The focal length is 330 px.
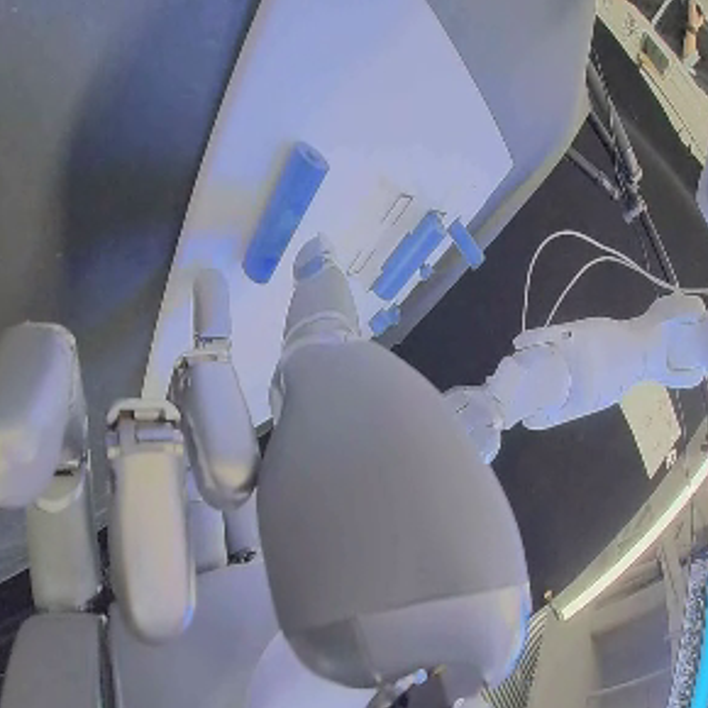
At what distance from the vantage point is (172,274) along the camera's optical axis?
113 millimetres

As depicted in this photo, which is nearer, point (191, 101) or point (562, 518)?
point (191, 101)

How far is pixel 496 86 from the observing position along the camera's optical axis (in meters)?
0.190

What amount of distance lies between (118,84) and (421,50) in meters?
0.116

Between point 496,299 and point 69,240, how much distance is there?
0.931m

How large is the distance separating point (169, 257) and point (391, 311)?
1.007 feet

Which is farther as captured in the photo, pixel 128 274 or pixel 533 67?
pixel 533 67

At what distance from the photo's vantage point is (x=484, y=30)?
0.448 ft

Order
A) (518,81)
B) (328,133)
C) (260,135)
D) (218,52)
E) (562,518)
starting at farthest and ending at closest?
(562,518) > (518,81) > (328,133) > (260,135) > (218,52)

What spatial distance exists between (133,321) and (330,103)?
4.15 inches

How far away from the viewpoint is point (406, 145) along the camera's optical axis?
0.165m

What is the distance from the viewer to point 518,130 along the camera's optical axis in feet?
0.944

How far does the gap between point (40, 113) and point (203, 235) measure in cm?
6.8

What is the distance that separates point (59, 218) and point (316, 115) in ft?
0.290

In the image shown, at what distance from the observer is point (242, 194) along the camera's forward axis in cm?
10.9

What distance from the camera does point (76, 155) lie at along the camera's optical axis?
0.184 feet

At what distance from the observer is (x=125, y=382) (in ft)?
0.459

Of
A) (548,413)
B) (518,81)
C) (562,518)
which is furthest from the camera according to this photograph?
(562,518)

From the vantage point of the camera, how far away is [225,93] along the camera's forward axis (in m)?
0.079

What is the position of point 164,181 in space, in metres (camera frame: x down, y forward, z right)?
(-0.044, 0.085, -0.056)

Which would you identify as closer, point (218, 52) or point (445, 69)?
point (218, 52)

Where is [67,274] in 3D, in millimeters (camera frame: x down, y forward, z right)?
(-21, 75, -88)

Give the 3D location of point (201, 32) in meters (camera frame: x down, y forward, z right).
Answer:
(-0.065, 0.061, -0.034)
